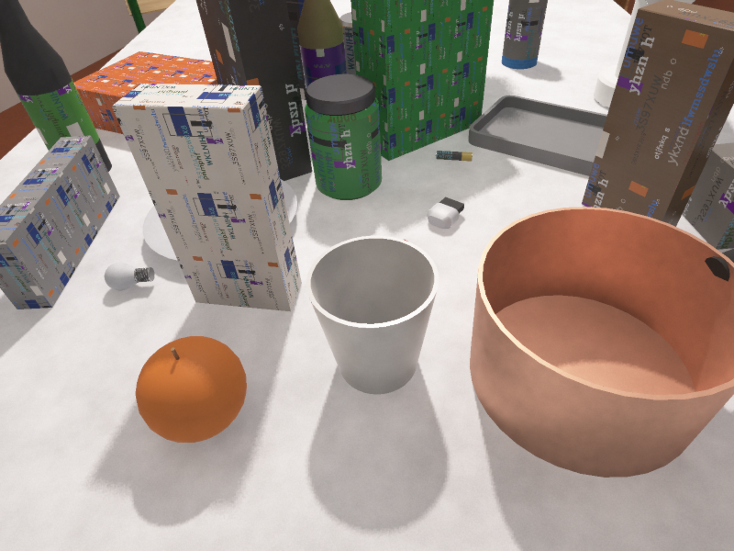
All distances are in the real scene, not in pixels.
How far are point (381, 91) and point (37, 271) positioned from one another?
399 mm

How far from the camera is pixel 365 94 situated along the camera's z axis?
49.4 centimetres

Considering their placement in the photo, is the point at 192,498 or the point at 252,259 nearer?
the point at 192,498

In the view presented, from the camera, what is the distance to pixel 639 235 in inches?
14.64

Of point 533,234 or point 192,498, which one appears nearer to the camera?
point 192,498

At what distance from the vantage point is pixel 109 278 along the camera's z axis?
459 mm

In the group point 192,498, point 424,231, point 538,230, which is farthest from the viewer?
point 424,231

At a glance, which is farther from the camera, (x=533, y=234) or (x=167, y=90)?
(x=533, y=234)

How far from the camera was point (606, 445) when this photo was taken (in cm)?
29.3

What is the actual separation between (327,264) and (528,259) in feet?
0.543

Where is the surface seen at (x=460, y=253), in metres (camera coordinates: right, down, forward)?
(0.092, -0.021, 0.488)

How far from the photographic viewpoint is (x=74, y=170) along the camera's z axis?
1.678ft

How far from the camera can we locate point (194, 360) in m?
0.325

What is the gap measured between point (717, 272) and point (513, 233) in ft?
0.444

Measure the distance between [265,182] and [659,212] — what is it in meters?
0.364

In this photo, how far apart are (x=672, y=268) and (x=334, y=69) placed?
1.538ft

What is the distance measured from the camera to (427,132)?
0.634 meters

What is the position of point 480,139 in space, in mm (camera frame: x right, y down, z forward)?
(145, -174, 629)

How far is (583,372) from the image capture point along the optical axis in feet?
1.231

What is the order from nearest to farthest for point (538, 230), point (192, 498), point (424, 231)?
point (192, 498), point (538, 230), point (424, 231)

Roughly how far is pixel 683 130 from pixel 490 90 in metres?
0.391

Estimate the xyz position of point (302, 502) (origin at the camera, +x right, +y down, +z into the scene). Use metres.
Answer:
(-0.042, 0.148, 0.320)

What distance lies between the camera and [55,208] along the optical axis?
0.477 meters
